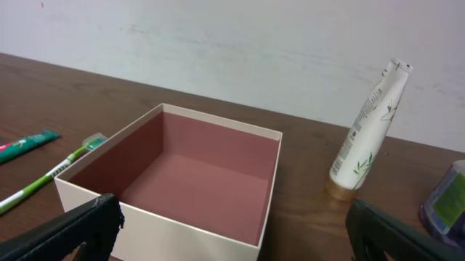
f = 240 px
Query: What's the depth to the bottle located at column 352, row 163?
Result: 32.5 centimetres
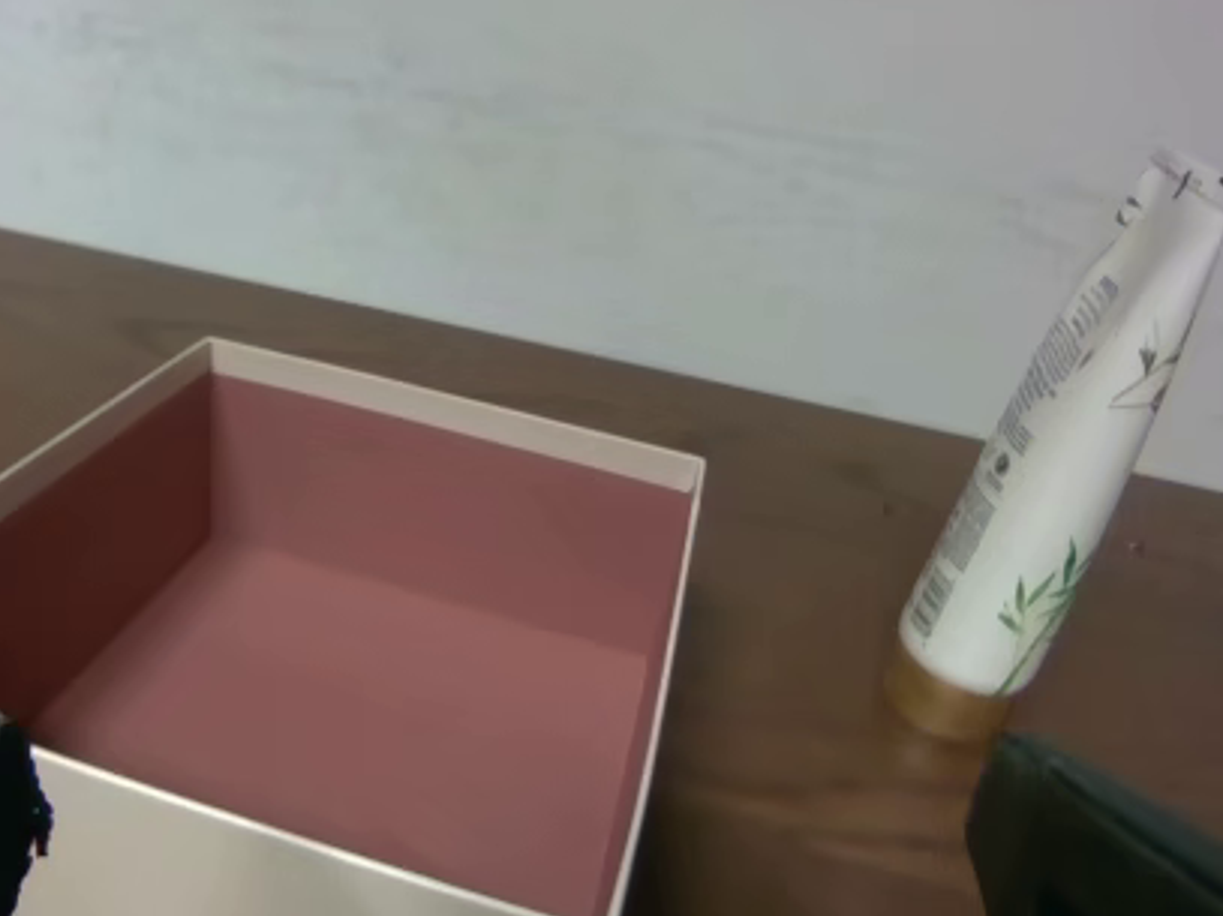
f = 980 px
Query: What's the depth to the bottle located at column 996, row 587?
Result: 32.5 centimetres
